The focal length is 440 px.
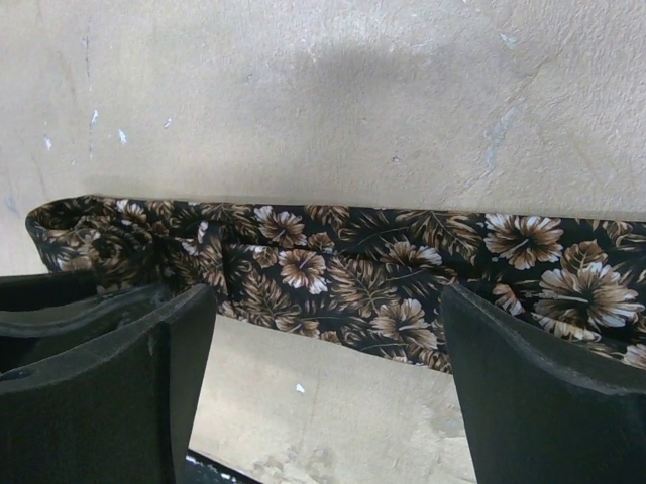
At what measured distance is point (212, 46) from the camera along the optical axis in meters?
0.185

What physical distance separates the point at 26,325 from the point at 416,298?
0.444 feet

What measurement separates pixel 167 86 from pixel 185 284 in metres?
0.100

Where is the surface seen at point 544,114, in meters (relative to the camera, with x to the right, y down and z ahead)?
(0.068, -0.039, 0.133)

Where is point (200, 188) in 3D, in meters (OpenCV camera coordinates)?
(-0.060, -0.027, 0.218)

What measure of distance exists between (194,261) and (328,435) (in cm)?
12.0

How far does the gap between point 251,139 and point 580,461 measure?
0.165 metres

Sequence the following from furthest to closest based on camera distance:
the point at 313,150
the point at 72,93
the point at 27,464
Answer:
the point at 72,93 → the point at 313,150 → the point at 27,464

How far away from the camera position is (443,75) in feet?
0.472

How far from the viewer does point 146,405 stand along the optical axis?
96mm

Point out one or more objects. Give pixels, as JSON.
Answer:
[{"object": "tie", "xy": [401, 272]}]

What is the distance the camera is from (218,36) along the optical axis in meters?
0.181

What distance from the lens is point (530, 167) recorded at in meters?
0.141

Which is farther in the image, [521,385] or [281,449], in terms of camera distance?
[281,449]

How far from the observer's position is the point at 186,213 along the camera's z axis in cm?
21.9

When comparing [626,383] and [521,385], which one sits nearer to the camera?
[626,383]

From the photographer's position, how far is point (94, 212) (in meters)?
0.254

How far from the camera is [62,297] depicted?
0.677 ft
